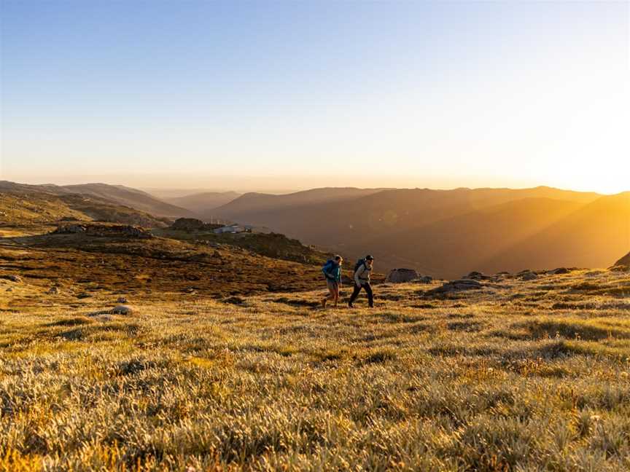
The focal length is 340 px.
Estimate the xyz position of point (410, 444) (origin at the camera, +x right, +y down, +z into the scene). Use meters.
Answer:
(0.86, 1.88, 3.06)

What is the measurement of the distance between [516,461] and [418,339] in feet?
23.7

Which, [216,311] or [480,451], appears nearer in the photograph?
[480,451]

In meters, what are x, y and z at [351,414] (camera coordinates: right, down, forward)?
(0.42, 2.09, 3.97)

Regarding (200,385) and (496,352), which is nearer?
(200,385)

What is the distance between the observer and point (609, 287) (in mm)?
22547

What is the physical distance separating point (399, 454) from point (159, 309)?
22561mm

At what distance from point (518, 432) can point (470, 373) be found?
2.45 m

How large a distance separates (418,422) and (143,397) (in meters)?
3.49

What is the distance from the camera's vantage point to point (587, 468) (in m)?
2.53

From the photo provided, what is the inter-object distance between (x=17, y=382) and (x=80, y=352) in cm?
247

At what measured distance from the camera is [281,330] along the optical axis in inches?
491

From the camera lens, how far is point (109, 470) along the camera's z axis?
260 centimetres

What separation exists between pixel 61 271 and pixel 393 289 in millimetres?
57493

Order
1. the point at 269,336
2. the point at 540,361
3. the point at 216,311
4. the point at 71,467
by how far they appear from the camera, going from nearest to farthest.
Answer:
the point at 71,467
the point at 540,361
the point at 269,336
the point at 216,311

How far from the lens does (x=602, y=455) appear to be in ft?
9.04

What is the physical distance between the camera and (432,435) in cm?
312

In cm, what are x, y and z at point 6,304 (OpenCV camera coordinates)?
(-2527, 565, 2788)

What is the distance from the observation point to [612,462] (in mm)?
2666

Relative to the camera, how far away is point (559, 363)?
630 centimetres

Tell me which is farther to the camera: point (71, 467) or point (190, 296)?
point (190, 296)

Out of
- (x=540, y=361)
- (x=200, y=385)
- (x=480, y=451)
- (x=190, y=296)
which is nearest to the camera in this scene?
(x=480, y=451)

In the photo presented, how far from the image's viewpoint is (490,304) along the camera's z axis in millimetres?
20391
